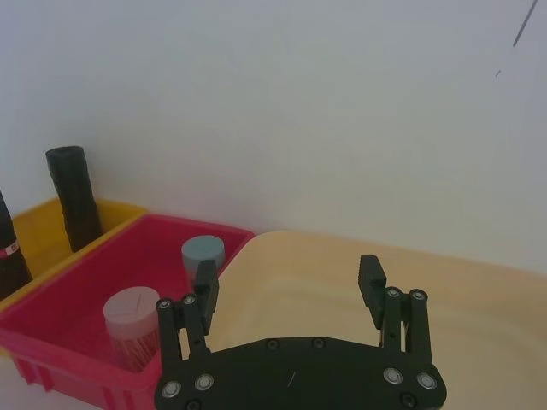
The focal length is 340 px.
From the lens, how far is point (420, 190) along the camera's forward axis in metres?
0.371

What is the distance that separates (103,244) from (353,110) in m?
0.340

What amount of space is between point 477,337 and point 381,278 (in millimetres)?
298

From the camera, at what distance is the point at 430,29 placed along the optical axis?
11.90 inches

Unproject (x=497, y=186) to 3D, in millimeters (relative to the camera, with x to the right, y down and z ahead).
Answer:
(228, -19, 343)

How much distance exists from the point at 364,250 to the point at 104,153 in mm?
394

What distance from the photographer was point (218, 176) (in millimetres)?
449

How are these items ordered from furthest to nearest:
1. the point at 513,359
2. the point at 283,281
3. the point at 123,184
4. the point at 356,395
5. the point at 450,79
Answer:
1. the point at 123,184
2. the point at 283,281
3. the point at 513,359
4. the point at 450,79
5. the point at 356,395

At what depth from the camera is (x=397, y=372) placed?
0.337ft

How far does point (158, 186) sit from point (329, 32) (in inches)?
12.18

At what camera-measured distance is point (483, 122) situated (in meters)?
0.322

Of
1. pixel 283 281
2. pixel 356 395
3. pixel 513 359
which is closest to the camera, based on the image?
pixel 356 395

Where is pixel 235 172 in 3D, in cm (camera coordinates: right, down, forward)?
(-5.2, -4.3, 43.7)

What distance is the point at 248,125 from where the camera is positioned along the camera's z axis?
40.5cm

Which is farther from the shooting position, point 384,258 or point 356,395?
point 384,258

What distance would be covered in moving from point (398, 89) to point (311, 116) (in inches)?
3.70

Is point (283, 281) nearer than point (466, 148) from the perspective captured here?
No

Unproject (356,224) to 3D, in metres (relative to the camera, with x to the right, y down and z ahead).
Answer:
(0.100, 0.024, 0.413)

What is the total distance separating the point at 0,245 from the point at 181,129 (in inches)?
9.41

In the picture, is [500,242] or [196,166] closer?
[500,242]

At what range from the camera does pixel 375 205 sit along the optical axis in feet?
1.297

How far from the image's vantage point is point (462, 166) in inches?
13.59

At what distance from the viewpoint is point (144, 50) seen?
1.331 ft
